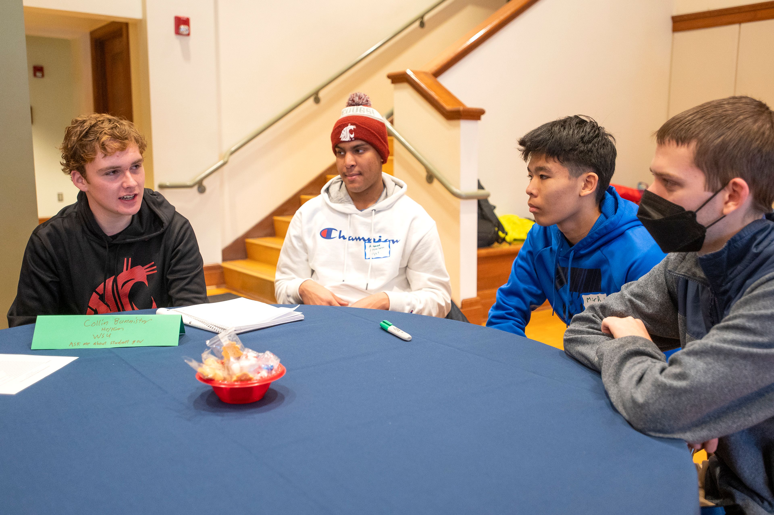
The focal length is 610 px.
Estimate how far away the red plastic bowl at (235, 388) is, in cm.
100.0
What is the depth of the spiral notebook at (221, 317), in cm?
151.9
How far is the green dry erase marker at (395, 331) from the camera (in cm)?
140.9
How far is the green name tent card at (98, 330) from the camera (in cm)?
134.1
